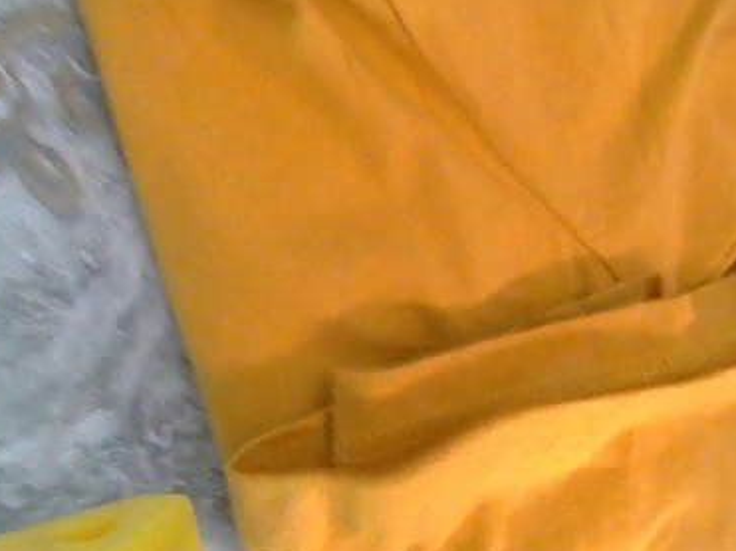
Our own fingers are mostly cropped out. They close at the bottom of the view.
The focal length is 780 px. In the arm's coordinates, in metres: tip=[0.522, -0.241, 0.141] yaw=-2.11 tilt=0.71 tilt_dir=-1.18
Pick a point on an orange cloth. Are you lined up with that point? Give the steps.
Orange cloth: pixel (492, 147)
Going straight down, the gripper lands at: (273, 435)
Offset right in the image ≈ 0.060 m
Offset up in the image ≈ 0.077 m
Image right, in the arm's axes = (cos(yaw), sin(yaw)) = (cos(-2.11), sin(-2.11)) = (-0.513, -0.858)
Image up, in the arm's axes = (-sin(yaw), cos(yaw)) = (0.858, -0.513)
Move = offset right × image right + offset up × image up = 0.060 × (-0.513, -0.858) + 0.077 × (0.858, -0.513) = (0.035, -0.091) m
Goal = tip + move = (0.522, -0.241) + (0.035, -0.091) = (0.557, -0.332) m
Distance to move = √(0.035² + (-0.091)²) = 0.097 m
Lined up (within 0.02 m)? 0.097 ≥ 0.02, so no
